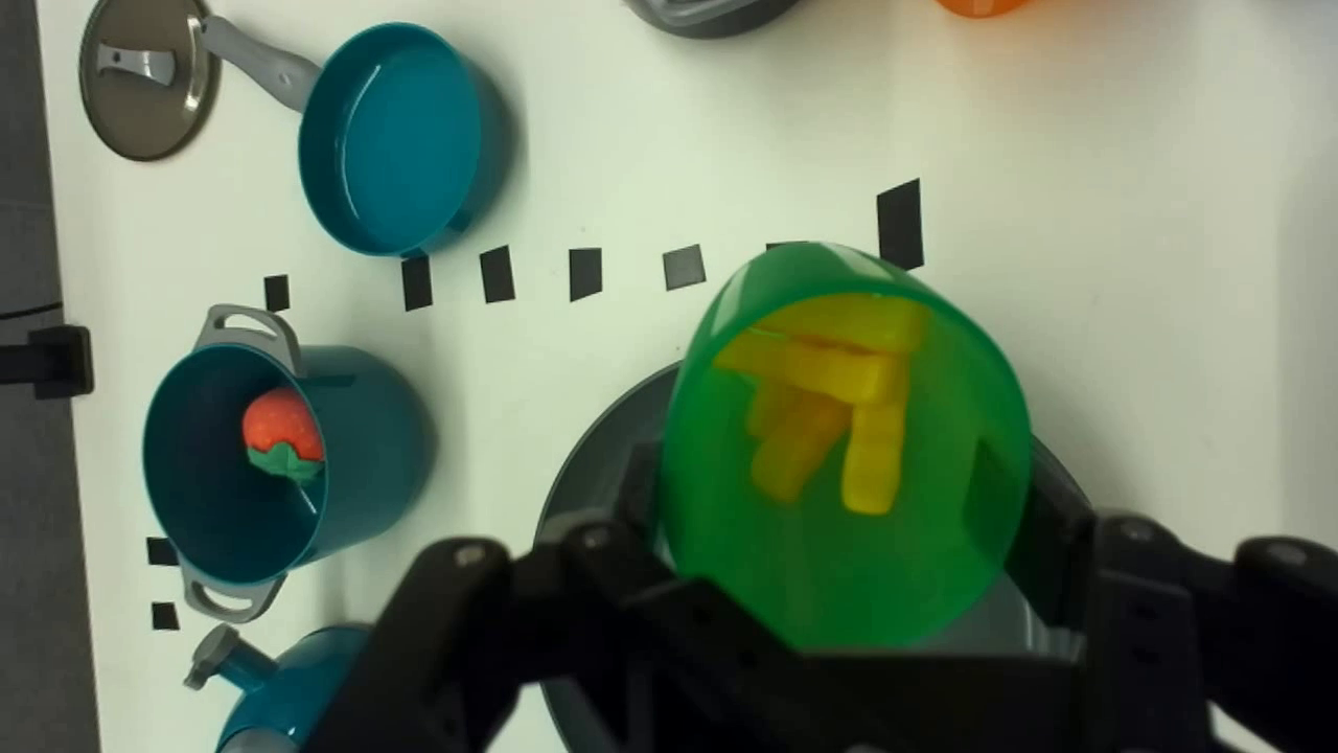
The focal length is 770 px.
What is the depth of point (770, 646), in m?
0.09
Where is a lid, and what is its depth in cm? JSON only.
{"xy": [146, 64], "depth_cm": 44.5}
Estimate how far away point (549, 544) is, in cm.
12.6
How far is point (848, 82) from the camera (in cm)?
32.8
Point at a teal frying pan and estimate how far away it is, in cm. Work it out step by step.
Pixel: (401, 134)
Edge pixels: (298, 149), (452, 49)
Apparent size = √((452 - 298)² + (149 - 49)²) = 184 px
True size ≈ 9.9 cm
Depth = focal length · true size / apparent size = 770 · 9.9 / 184 = 41.4 cm
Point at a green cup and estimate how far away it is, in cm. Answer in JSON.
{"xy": [852, 578], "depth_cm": 16.4}
